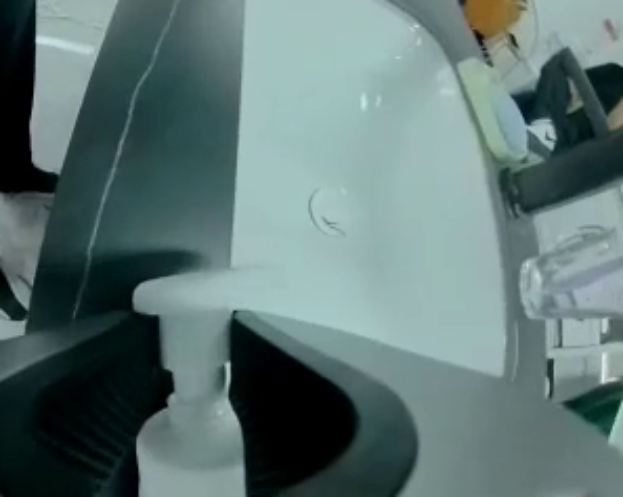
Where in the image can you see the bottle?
(185,483)

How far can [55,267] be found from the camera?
105mm

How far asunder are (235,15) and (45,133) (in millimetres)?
886

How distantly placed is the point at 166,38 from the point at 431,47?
262mm

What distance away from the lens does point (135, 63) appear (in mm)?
127

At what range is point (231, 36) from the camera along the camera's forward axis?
0.164m

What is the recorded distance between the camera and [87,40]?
0.738 m

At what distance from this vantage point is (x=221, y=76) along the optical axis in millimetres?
157

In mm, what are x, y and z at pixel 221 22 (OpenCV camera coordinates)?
(-49, -140, 161)

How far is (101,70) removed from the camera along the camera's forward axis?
11.7 centimetres

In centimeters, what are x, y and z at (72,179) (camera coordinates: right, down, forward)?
(-10.2, -2.6, 10.9)

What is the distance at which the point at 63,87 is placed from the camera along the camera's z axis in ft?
2.281

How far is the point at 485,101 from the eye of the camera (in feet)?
1.071
